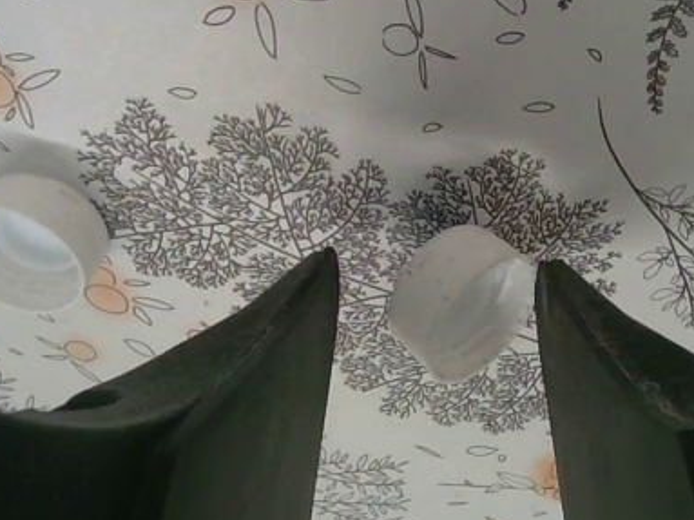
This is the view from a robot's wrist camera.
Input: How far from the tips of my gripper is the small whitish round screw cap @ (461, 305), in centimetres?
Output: 1.2
